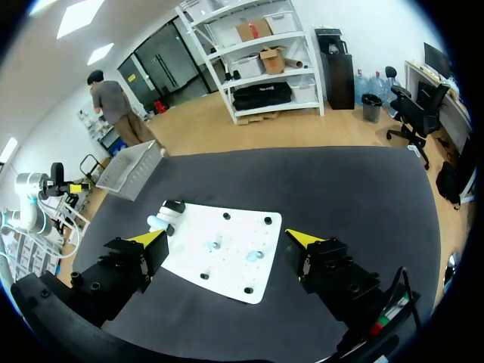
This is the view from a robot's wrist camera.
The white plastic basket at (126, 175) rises 8 cm from the table.
